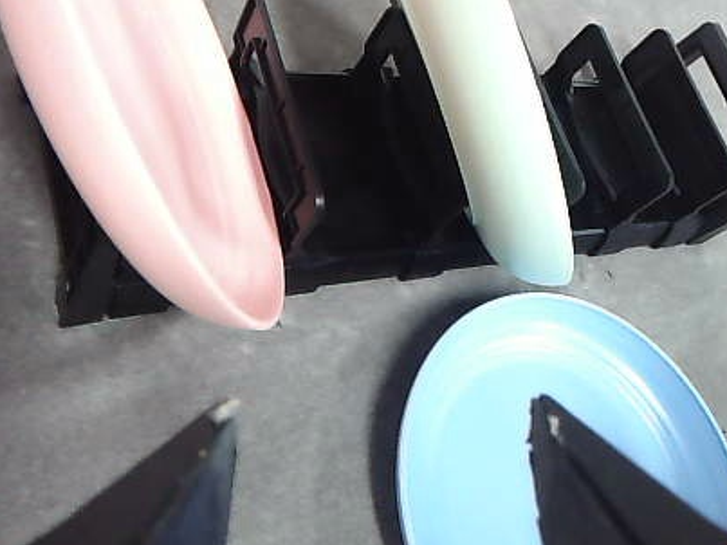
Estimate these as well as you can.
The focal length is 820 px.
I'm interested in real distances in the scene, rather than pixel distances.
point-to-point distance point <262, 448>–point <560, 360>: 168 mm
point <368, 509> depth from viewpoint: 358 mm
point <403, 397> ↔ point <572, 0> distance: 349 mm
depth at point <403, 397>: 389 mm
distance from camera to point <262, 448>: 347 mm
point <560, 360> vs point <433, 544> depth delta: 69 mm
